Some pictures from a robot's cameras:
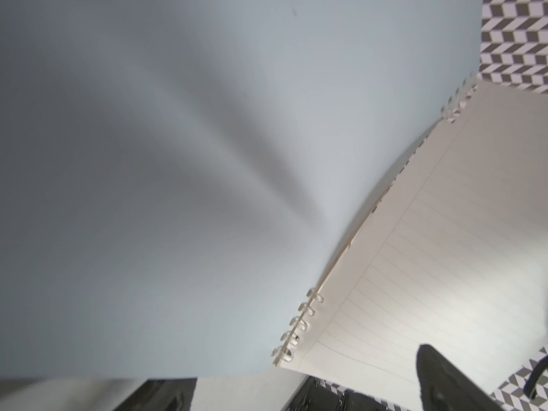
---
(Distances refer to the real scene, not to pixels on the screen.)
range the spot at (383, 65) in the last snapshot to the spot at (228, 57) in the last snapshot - 0.076 m.
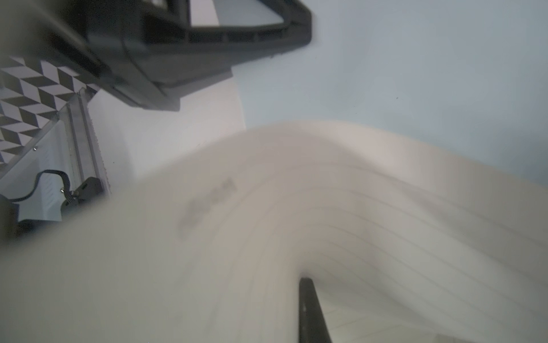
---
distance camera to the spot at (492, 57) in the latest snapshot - 0.078 m.
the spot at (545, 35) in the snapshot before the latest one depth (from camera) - 0.393 m.
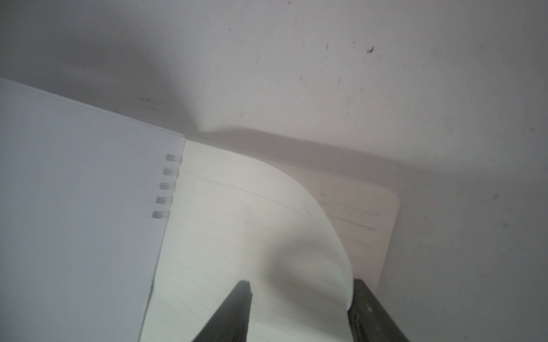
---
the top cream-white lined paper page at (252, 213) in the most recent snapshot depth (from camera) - 0.114 m.
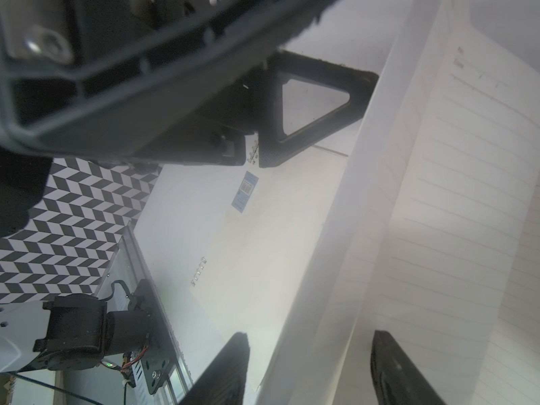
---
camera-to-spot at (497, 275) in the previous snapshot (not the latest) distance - 0.085 m.
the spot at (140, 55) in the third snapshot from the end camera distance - 0.076 m.
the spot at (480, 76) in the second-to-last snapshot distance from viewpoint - 0.090 m.
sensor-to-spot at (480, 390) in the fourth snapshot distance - 0.139 m.
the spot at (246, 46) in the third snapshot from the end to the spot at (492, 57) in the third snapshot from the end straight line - 0.105 m.
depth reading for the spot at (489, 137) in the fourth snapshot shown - 0.102 m.
